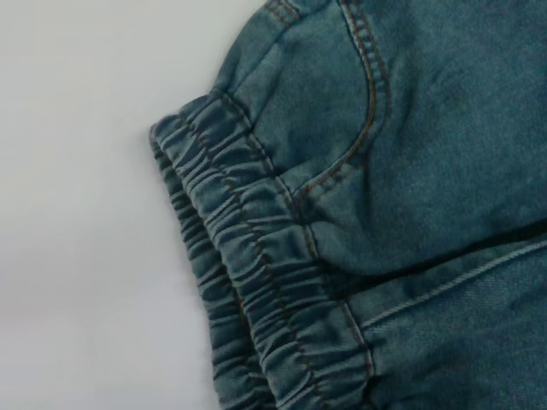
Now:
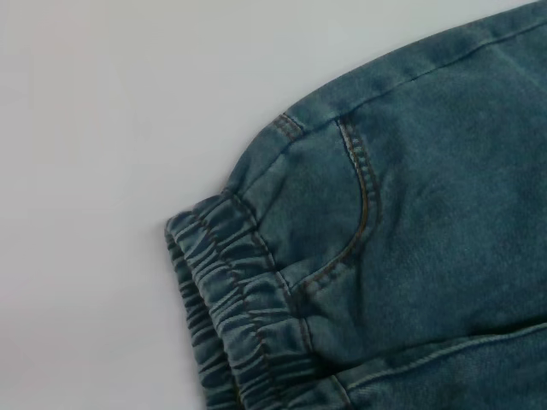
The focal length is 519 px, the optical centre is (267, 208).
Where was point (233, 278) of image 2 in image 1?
[228, 186]
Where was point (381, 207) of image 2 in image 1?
[390, 99]
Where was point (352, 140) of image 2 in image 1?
[356, 22]
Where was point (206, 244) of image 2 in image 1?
[196, 151]
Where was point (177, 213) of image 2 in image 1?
[162, 117]
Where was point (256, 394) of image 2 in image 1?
[260, 307]
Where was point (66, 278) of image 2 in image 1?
[47, 195]
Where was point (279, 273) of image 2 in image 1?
[278, 178]
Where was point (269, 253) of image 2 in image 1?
[267, 157]
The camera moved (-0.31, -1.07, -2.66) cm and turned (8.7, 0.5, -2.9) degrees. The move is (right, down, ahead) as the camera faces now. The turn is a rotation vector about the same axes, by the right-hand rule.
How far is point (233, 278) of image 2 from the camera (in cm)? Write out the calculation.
Match in image 1: (228, 186)
Lens distortion: small
With the camera's turn undone = (228, 186) rotated by (-8.7, -0.5, 2.9) degrees = (222, 263)
Parallax in y = 263 - 278 = -15 px
Pixels from centre = 263 - 208 = 55 px
Depth = (focal length * move down - pixels from centre * move ahead) / parallax = (519 * (-1.07) - 55 * (-2.66)) / (-15) = (-555.33 - (-146.3)) / (-15) = -409.03 / (-15) = 27.3 cm
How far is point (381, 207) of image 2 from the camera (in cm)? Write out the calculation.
Match in image 1: (390, 99)
Lens distortion: small
With the camera's turn undone = (390, 99) rotated by (-8.7, -0.5, 2.9) degrees = (386, 186)
Parallax in y = 186 - 207 = -21 px
Pixels from centre = 186 - 208 = -22 px
Depth = (focal length * move down - pixels from centre * move ahead) / parallax = (519 * (-1.07) - (-22) * (-2.66)) / (-21) = (-555.33 - 58.52) / (-21) = -613.85 / (-21) = 29.2 cm
